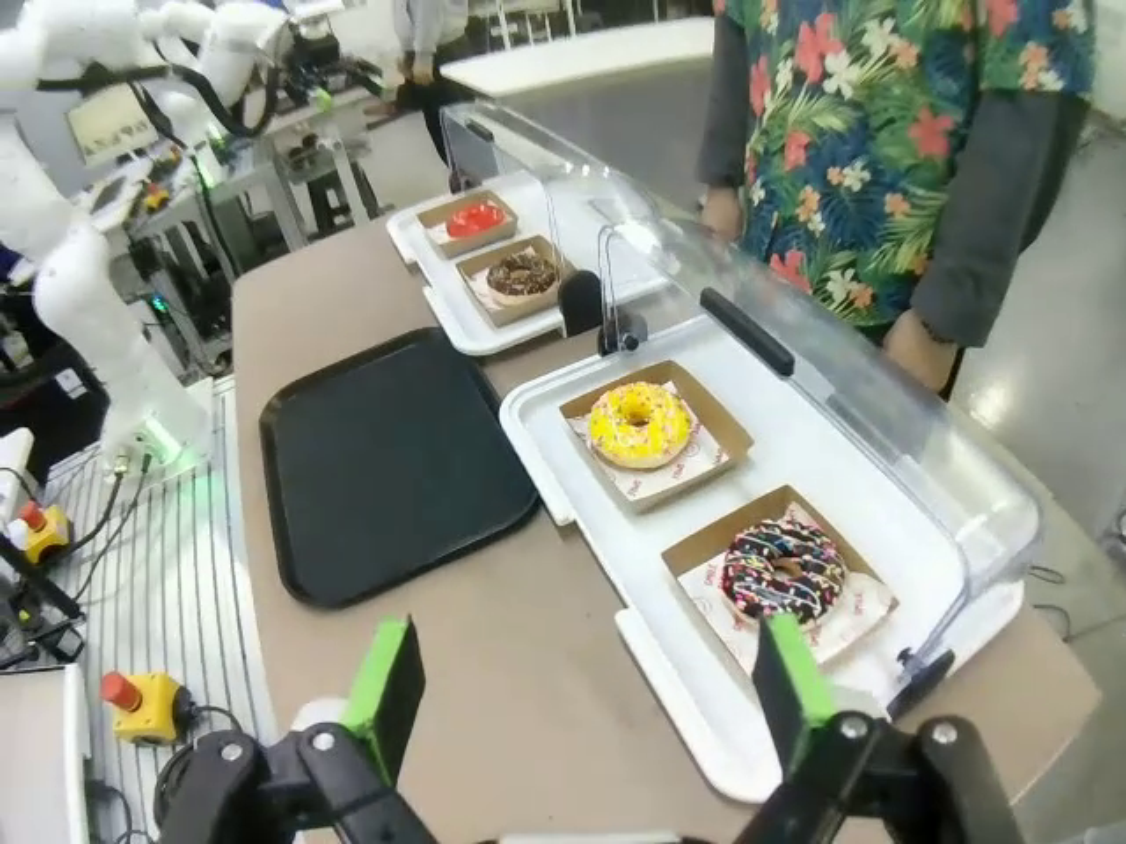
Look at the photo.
6 in wide hole, the yellow donut at (639, 421) pass or not
(yes/no)

Yes.

How far does the yellow donut at (639, 421) lie from the point of view of this shot in inches?

Looking through the camera, the yellow donut at (639, 421) is about 23.2 in away.

